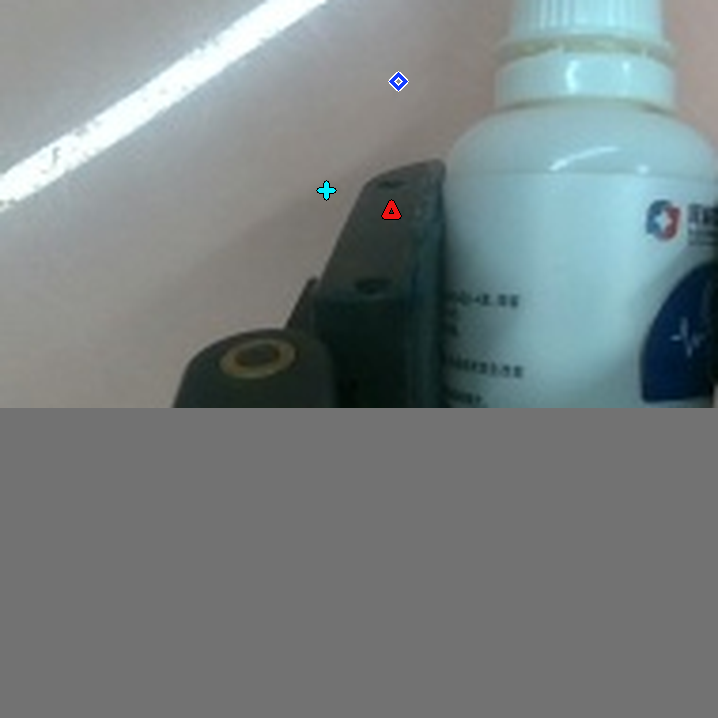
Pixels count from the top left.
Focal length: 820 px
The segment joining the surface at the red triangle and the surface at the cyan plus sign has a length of 22 mm.
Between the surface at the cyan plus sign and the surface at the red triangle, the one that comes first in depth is the surface at the red triangle.
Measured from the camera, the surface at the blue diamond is 111 mm away.
